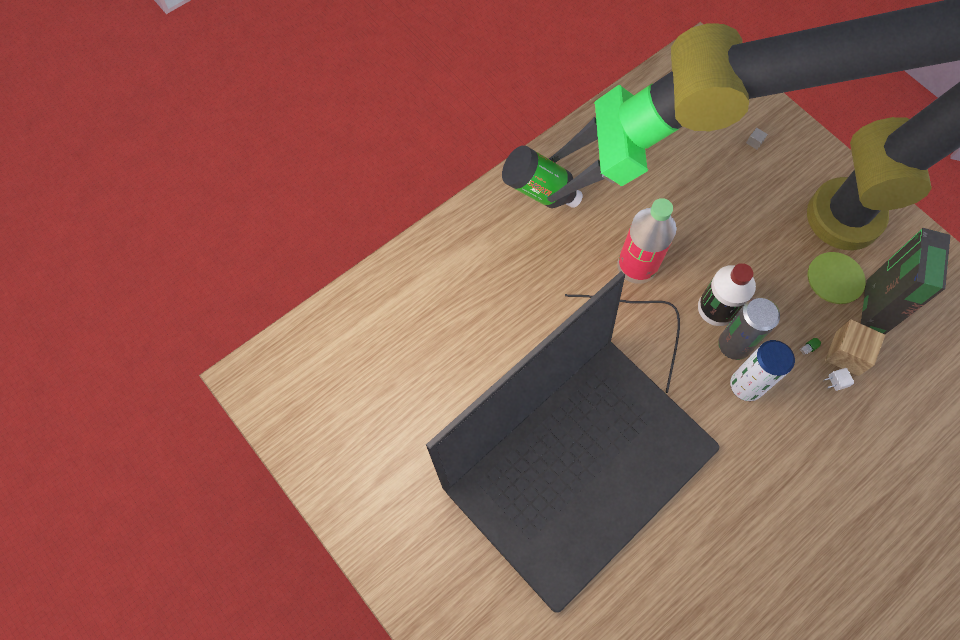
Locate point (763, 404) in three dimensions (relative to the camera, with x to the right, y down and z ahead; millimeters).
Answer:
(437, 130, 1236)

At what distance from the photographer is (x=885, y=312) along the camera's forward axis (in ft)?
3.998

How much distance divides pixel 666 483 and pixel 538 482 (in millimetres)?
188

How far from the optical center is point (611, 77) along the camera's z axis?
258.3cm

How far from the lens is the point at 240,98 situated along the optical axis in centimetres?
253.9

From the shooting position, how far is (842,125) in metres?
2.521

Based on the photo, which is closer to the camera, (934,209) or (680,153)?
(680,153)

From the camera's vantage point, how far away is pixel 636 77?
1.468 m

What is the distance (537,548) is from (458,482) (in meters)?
0.147

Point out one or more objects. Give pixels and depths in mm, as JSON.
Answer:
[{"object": "block", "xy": [756, 138], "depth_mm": 1393}, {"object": "can", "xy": [762, 370], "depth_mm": 1124}]

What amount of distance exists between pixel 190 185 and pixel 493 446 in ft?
5.360

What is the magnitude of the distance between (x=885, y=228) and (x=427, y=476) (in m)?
0.847

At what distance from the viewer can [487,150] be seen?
97.39 inches

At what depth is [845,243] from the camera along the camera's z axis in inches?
51.79

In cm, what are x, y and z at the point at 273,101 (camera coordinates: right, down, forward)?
(-65.3, -69.1, 253.5)

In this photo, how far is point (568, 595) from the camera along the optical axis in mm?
1116

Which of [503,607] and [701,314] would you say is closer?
[503,607]

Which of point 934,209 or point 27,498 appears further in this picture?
point 934,209
